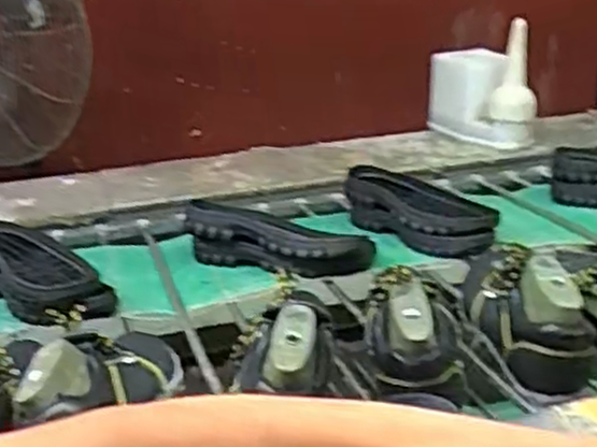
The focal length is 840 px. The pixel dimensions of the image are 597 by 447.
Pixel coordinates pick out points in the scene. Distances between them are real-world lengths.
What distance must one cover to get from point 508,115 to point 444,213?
577mm

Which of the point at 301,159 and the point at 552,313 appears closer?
the point at 552,313

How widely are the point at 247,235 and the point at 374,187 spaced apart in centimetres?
27.7

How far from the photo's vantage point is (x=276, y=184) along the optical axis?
5.254ft

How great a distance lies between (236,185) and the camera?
1.573 m

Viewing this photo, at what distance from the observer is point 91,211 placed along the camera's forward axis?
1462mm

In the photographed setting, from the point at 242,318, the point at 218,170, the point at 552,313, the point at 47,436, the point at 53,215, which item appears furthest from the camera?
the point at 218,170

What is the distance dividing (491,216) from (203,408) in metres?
0.941

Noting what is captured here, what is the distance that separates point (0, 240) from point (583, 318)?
0.802 metres

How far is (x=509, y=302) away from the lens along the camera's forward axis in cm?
90.3

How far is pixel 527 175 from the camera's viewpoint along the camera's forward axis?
1.724 meters

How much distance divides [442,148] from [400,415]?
1.499 metres

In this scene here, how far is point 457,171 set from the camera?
170.0 cm

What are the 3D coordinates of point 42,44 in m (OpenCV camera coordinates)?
(-0.463, -0.324, 1.520)

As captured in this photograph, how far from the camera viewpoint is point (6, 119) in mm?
1604

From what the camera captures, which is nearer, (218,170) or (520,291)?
(520,291)

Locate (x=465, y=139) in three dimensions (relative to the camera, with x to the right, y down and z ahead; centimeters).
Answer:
(36.5, -18.5, 183.5)

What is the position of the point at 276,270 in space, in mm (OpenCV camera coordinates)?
(-31, 67, 1197)

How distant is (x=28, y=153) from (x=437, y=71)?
2.917 feet

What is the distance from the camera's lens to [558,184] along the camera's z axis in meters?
1.527

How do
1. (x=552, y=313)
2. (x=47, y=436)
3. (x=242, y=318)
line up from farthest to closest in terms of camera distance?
(x=242, y=318), (x=552, y=313), (x=47, y=436)

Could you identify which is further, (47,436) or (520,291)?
(520,291)

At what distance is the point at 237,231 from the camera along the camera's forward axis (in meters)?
1.212
